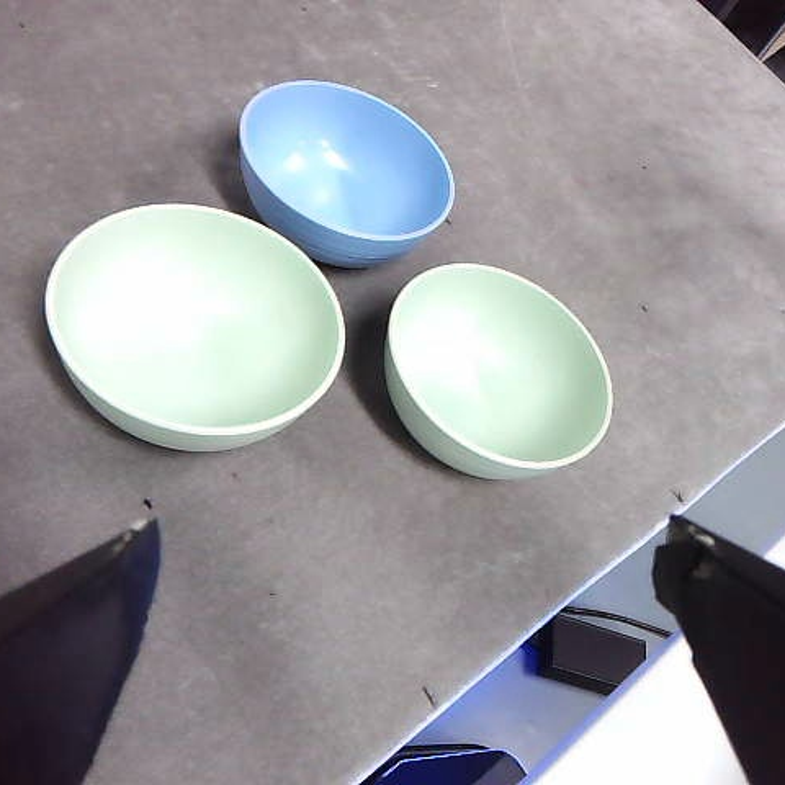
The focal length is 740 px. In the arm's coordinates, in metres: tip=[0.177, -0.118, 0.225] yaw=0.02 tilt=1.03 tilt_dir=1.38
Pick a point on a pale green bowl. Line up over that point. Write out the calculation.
Pale green bowl: at (496, 375)
Spot straight below the gripper: (231, 770)
Gap right in the picture ≈ 0.138 m
Gap up in the picture ≈ 0.237 m
Picture right, in the arm's axes = (cos(yaw), sin(yaw)) = (cos(0.02), sin(0.02)) = (1.000, 0.020)
Picture up, in the arm's axes = (-sin(yaw), cos(yaw)) = (-0.020, 1.000)
Move = gap right × picture right + gap up × picture up = 0.138 × (1.000, 0.020) + 0.237 × (-0.020, 1.000) = (0.133, 0.240) m
New position = tip + move = (0.177, -0.118) + (0.133, 0.240) = (0.310, 0.122) m
Distance to move = √(0.133² + 0.240²) = 0.274 m
Lined up already (within 0.02 m)? 0.274 ≥ 0.02, so no
